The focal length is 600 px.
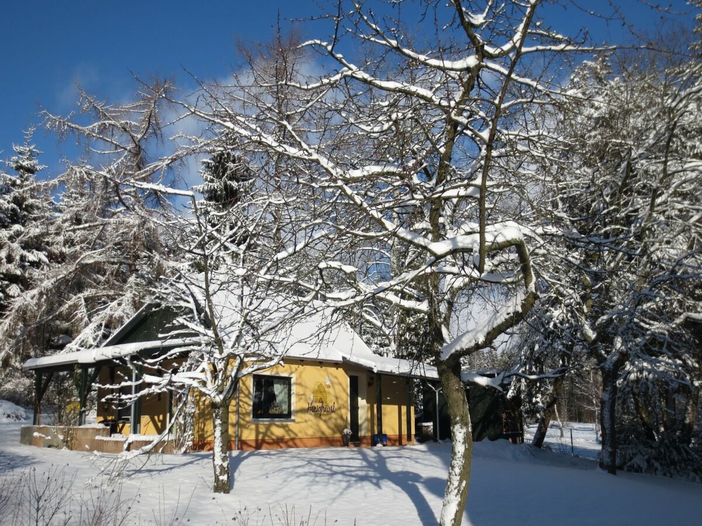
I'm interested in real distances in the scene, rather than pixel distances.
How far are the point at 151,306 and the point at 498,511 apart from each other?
11.6 m

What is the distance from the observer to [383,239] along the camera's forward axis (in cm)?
767

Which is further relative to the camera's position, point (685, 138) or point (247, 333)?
point (247, 333)

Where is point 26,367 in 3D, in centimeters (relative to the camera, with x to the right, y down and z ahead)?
(-1051, 338, 1933)

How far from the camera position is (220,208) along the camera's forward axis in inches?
409

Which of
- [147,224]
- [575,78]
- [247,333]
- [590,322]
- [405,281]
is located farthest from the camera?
[147,224]

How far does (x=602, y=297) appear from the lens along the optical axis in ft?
36.1

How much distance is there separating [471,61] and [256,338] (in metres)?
4.18

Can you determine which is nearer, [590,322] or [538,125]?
[538,125]

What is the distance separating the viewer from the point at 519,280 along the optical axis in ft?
22.9

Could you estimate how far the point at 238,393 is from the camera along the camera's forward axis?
634 inches

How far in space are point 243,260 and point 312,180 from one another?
446 cm

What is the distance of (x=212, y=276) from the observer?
1174 centimetres

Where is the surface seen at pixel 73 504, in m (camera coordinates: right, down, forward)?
(-4.02, 3.50, 8.66)

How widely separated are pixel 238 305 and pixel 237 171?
136 inches

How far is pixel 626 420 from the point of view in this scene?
19.4 metres

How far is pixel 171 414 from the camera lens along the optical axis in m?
16.8

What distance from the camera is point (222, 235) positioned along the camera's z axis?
32.9ft

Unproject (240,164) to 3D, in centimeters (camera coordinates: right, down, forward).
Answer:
(-142, -127, 768)

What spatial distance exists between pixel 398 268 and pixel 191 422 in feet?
22.5

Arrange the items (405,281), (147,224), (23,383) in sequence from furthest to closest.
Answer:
(23,383) → (147,224) → (405,281)

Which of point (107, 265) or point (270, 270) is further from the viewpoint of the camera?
point (107, 265)

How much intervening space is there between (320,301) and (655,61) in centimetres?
481
